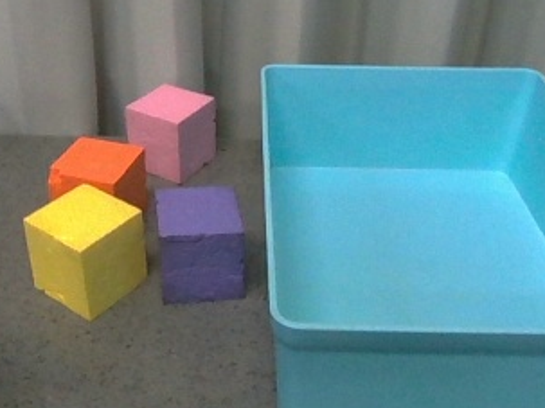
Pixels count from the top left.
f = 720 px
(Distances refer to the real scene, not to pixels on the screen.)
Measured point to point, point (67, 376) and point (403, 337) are 21.9 centimetres apart.
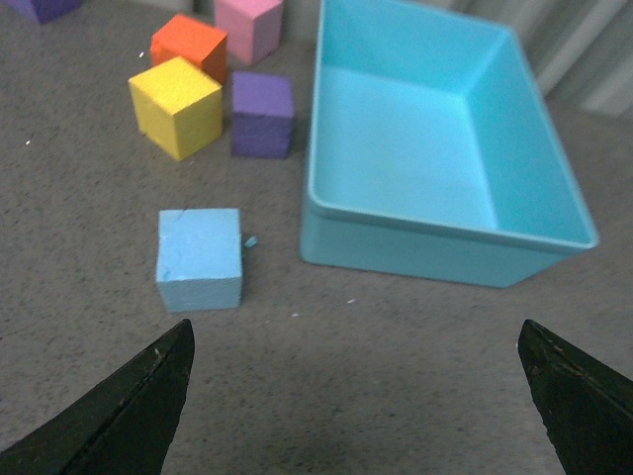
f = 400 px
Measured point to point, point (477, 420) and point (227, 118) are 38.2 centimetres apart.
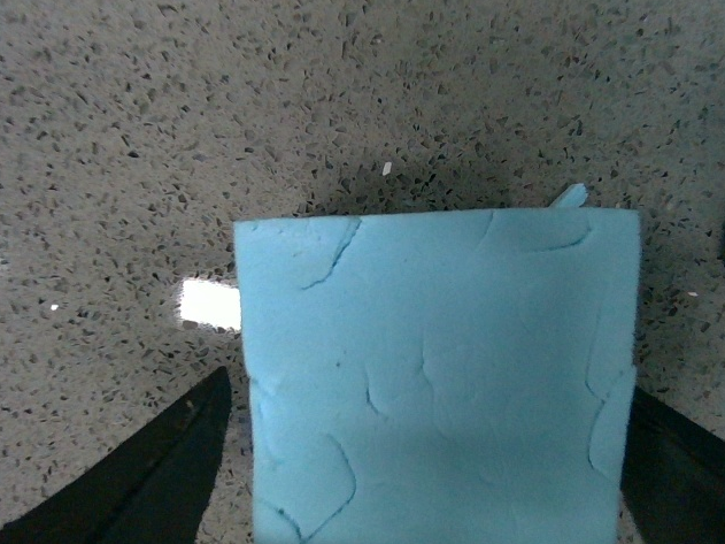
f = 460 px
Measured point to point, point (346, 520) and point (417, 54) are 10.4 centimetres apart.
